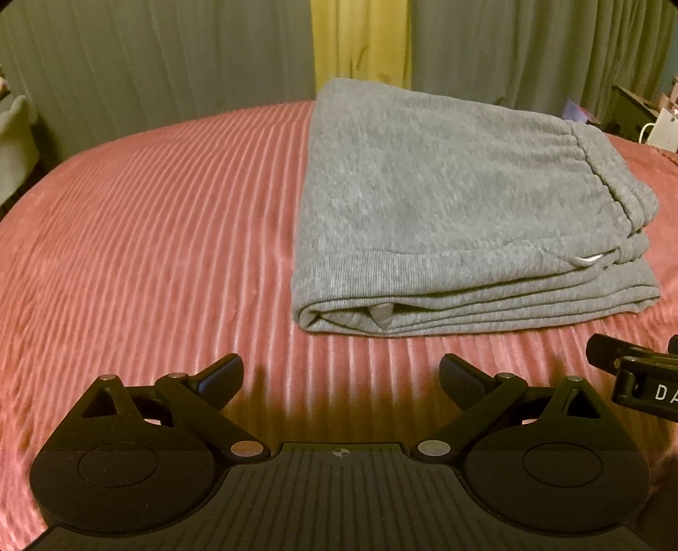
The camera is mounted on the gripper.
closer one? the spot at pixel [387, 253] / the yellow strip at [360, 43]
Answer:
The spot at pixel [387, 253] is in front.
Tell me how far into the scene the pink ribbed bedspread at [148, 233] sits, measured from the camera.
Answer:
I'd say 10.1 in.
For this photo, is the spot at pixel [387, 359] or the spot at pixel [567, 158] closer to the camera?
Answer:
The spot at pixel [387, 359], by the look of it.
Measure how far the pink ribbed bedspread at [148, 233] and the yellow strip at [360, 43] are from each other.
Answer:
They're about 38.2 in apart.
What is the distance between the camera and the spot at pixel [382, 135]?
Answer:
9.5 in.
